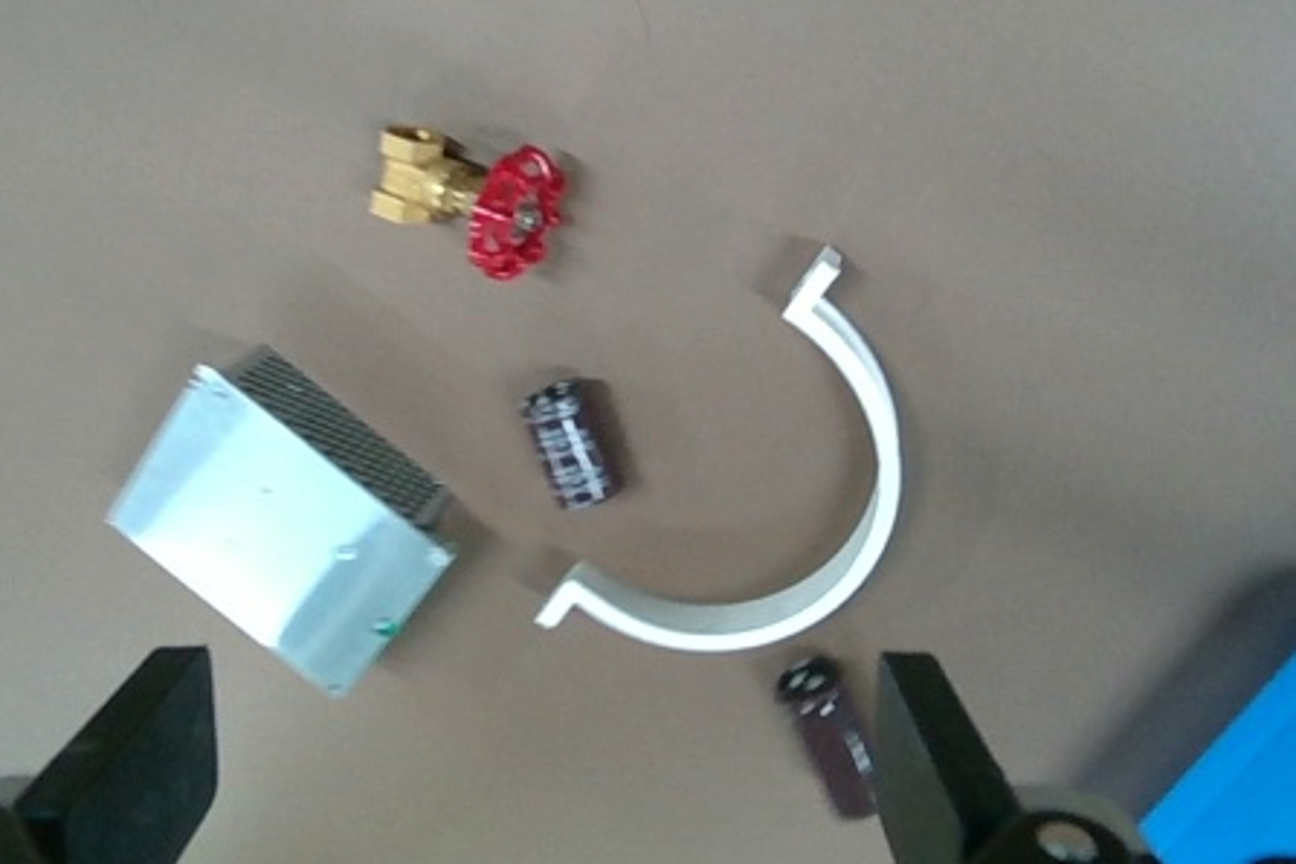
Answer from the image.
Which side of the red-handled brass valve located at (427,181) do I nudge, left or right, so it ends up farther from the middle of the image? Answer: right
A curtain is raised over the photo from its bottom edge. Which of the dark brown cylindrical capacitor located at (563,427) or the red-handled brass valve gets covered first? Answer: the dark brown cylindrical capacitor
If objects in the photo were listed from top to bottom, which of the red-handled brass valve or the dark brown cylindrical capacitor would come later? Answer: the dark brown cylindrical capacitor
